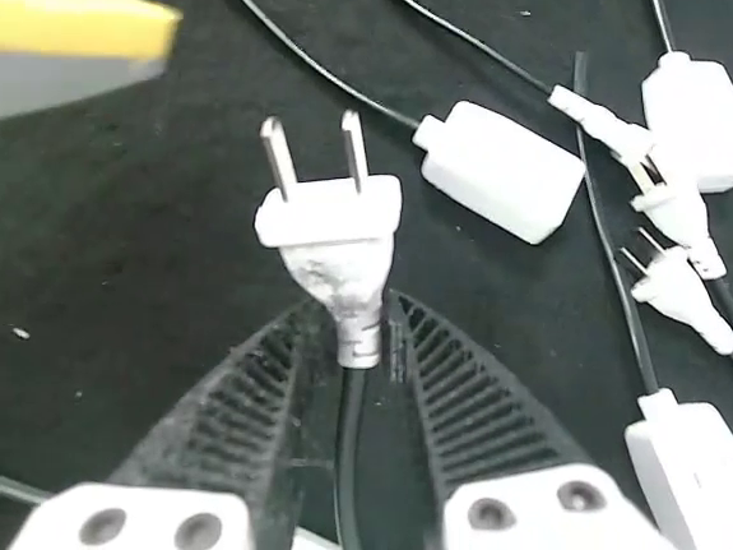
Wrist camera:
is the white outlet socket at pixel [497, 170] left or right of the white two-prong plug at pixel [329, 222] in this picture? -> right
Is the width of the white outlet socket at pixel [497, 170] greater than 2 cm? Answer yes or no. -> yes
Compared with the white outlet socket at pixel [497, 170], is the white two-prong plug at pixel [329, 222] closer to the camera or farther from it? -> closer
